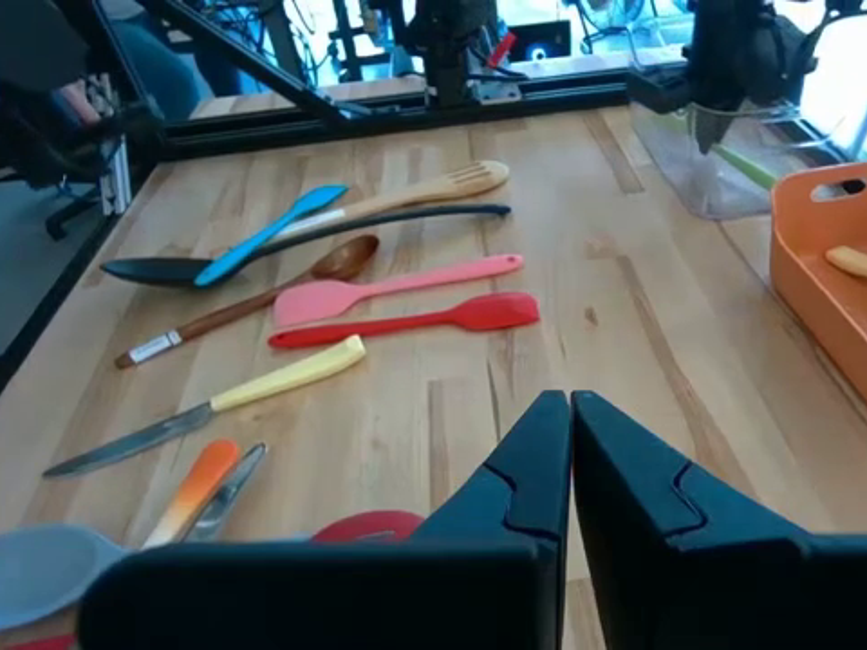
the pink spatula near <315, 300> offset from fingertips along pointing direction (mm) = 360
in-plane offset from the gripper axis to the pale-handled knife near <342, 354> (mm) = 142 left / 116 down
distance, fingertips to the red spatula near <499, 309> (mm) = 353
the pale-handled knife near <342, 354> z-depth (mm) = 426
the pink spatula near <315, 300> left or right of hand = left
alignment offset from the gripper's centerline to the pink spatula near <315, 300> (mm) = 181 left / 97 down
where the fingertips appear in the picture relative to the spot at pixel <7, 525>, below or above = above
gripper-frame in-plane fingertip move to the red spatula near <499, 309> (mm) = 30 left / 97 down
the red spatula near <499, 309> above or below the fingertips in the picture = above
